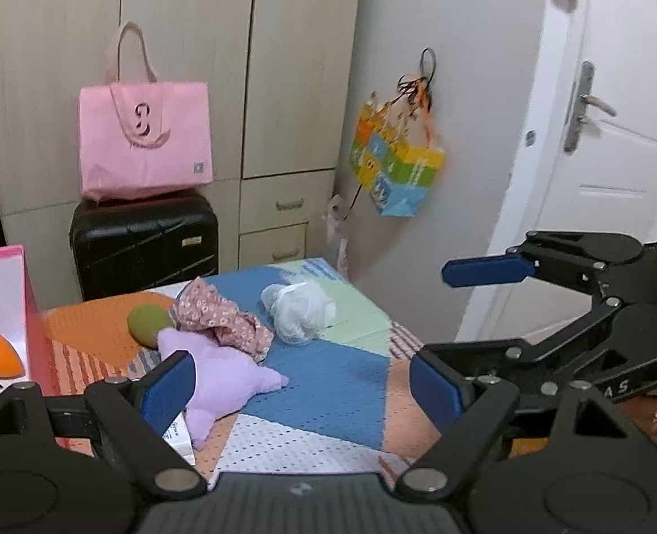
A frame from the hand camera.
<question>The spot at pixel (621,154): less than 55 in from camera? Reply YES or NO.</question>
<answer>YES</answer>
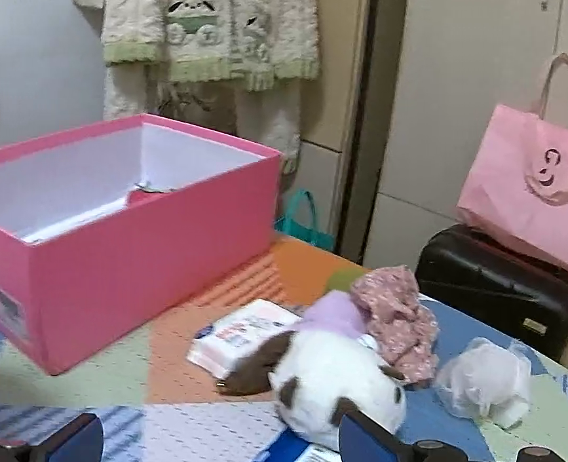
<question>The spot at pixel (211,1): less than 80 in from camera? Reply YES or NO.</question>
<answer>YES</answer>
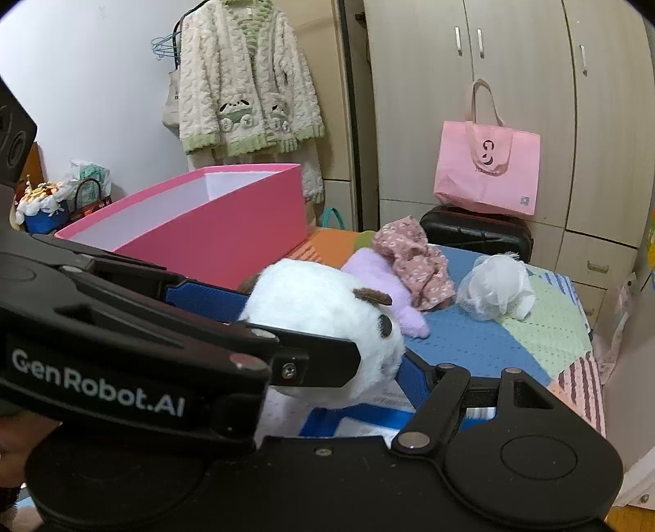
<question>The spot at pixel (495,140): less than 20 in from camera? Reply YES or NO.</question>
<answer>NO</answer>
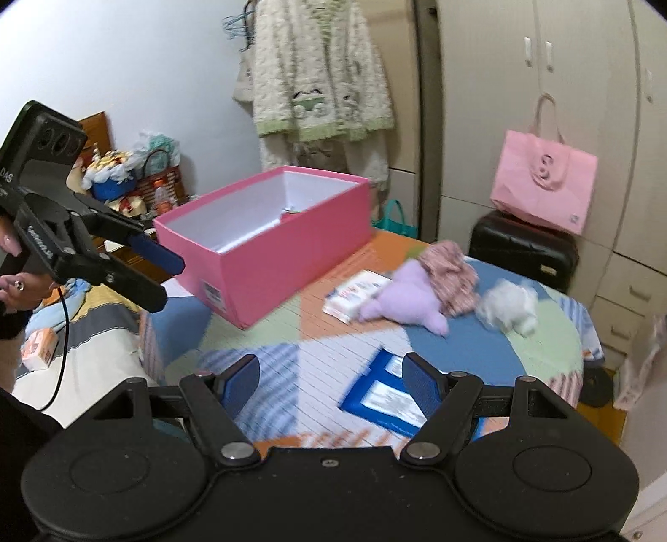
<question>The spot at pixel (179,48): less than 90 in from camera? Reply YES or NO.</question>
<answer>YES</answer>
